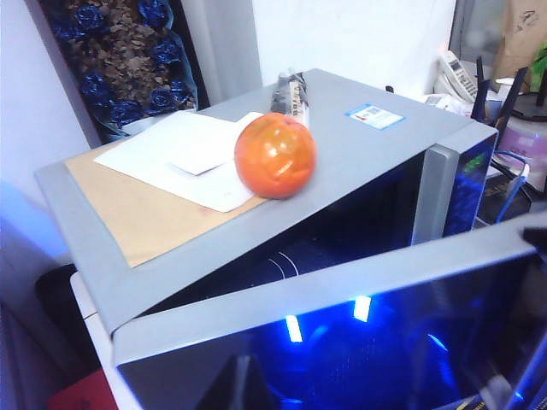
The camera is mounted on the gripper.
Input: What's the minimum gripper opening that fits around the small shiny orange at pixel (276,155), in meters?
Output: That'd be about 0.074 meters.
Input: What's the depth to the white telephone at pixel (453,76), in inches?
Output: It's 40.1 inches away.
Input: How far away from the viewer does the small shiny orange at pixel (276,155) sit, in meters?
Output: It's roughly 0.333 meters from the lens.
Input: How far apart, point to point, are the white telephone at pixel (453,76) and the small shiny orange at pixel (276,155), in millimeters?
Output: The distance is about 873 millimeters.
